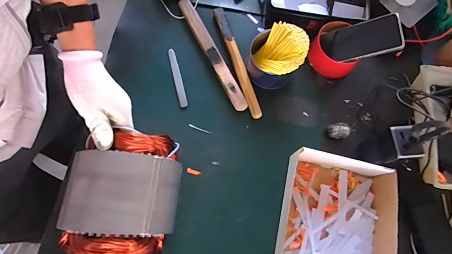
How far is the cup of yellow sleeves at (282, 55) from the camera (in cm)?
58.5
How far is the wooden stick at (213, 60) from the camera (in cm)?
61.7
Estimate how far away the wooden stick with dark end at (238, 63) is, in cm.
61.8
